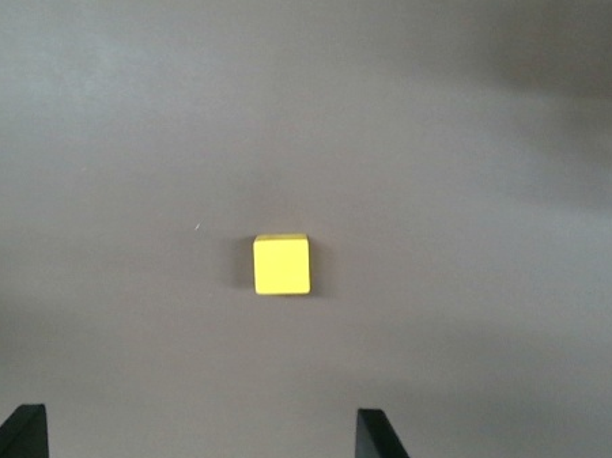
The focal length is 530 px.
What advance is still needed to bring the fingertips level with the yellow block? approx. 31.8 cm
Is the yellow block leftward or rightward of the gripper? right
